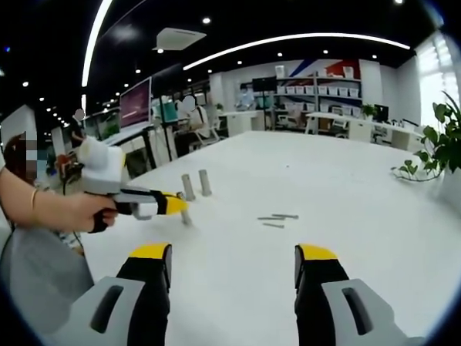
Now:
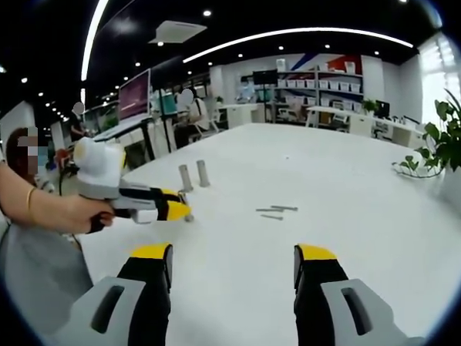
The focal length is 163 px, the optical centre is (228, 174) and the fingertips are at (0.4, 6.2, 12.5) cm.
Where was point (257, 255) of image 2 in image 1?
[259, 262]
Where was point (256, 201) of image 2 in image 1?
[257, 209]
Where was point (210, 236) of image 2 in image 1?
[212, 243]
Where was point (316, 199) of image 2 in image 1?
[316, 206]
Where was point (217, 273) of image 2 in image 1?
[218, 278]
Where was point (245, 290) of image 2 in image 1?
[246, 295]
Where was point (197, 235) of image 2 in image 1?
[198, 241]
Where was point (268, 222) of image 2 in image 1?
[269, 230]
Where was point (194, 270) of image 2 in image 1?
[195, 275]
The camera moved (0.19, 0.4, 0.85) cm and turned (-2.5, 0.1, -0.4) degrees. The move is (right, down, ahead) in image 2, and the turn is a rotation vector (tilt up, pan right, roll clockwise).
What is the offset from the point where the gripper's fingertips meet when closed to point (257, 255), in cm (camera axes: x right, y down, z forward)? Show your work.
In image 1: (259, 262)
Lens distortion: too large to triangulate
Estimated depth ≈ 20.8 cm
Right of the camera ≈ 4.2 cm
Down from the camera ≈ 11.5 cm
From the fingertips = (right, down, depth) - fingertips = (4.2, 11.5, 20.8) - (0.4, 6.2, 12.5) = (3.8, 5.3, 8.3) cm
Is that point where the fingertips would close? no
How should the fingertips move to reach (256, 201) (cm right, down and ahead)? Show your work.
In image 1: (257, 209)
Lens distortion: small
Corrected for the turn = (257, 209) rotated by (2.5, -0.1, 0.4) degrees = (256, 202)
Shift in y = 202 - 201 = 1 px, too small to triangulate
Estimated depth ≈ 32.5 cm
Right of the camera ≈ 5.7 cm
Down from the camera ≈ 5.5 cm
From the fingertips = (right, down, depth) - fingertips = (5.7, 5.5, 32.5) - (0.4, 6.2, 12.5) = (5.3, -0.7, 20.0) cm
Is that point where the fingertips would close? no
